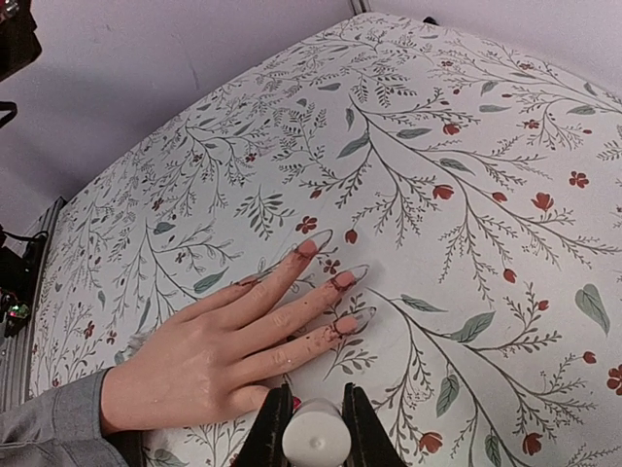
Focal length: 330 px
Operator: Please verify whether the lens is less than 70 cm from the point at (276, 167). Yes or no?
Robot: Yes
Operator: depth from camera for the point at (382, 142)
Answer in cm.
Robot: 28.0
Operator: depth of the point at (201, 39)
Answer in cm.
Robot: 50.6
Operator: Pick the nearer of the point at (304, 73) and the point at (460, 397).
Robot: point at (460, 397)
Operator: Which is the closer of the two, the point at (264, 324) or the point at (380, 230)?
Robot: point at (264, 324)
